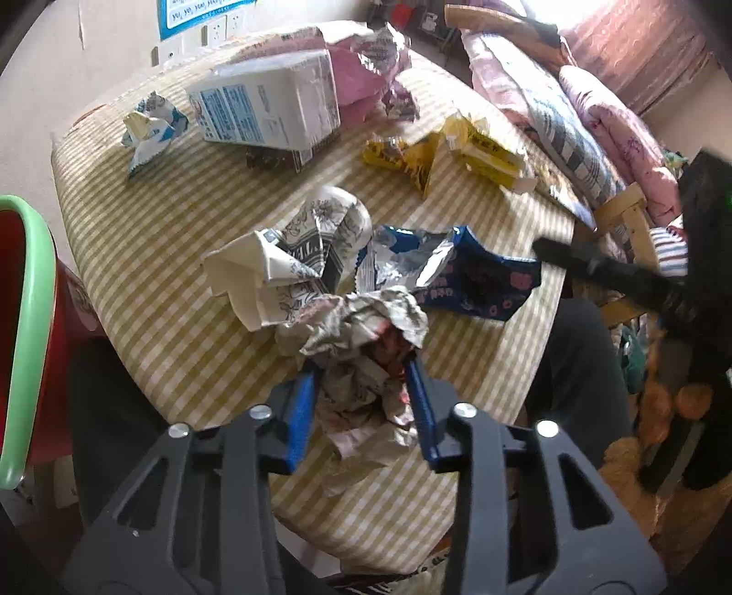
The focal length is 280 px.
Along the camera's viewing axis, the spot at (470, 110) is 31.9 cm out.
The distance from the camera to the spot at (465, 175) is 24.8 cm.
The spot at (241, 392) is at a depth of 12.9 cm.
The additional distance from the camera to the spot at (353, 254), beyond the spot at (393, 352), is 3.9 cm.
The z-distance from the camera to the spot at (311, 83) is 11.4 cm.
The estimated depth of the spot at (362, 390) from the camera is 11.0 cm.
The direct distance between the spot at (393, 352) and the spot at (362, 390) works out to 2.1 cm.
